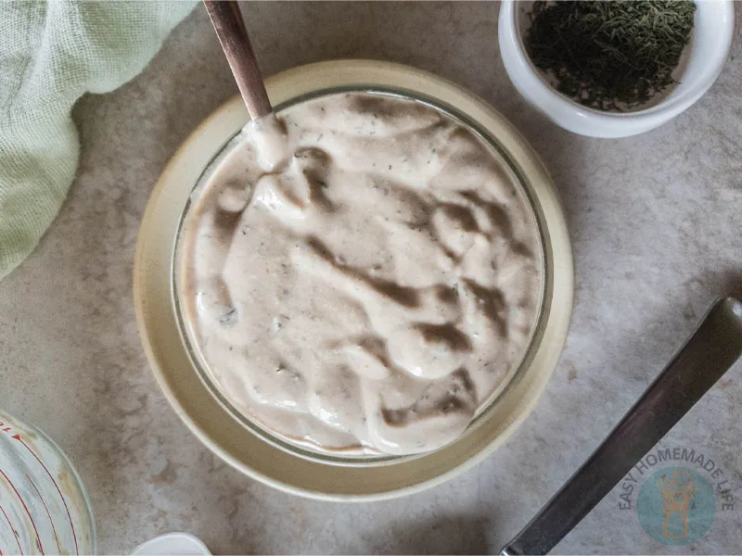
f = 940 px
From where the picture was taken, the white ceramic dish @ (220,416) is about 330 millimeters away.
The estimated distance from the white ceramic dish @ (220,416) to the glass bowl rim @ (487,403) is 94 millimeters.
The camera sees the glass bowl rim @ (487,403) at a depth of 307 millimeters.
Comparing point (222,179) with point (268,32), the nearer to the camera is point (222,179).
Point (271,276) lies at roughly 293 millimeters from the camera.
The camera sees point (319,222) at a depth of 291 millimeters.
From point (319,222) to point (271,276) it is 23 millimeters.
